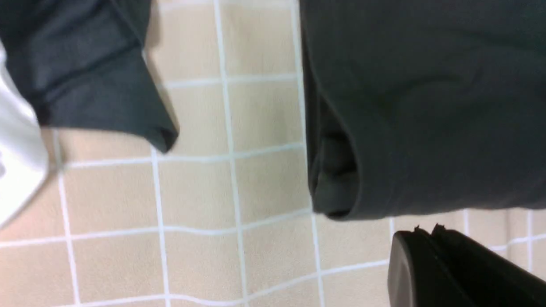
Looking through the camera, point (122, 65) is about 19 cm away.
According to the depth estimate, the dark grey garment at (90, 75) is 19 cm from the camera.
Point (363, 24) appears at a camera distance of 21 cm.
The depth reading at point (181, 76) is 20 cm.
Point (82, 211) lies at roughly 20 cm from the camera.
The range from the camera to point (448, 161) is 21 cm.
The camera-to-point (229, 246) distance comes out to 21 cm.
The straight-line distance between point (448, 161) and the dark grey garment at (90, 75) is 18 cm.
